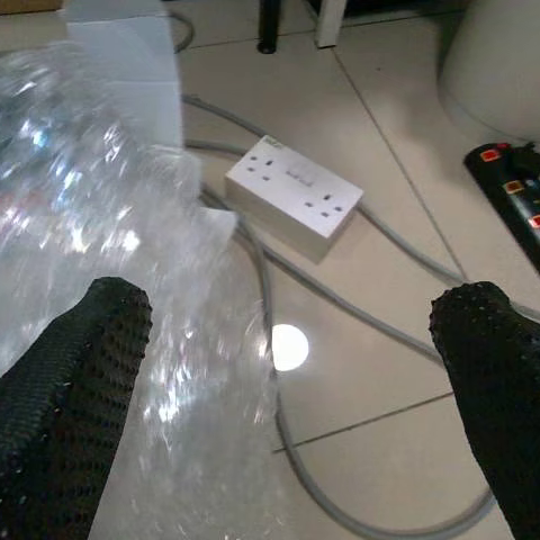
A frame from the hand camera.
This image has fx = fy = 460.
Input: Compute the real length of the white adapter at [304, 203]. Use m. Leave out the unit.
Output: 0.14
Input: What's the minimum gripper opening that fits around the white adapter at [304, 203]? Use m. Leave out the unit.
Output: 0.10
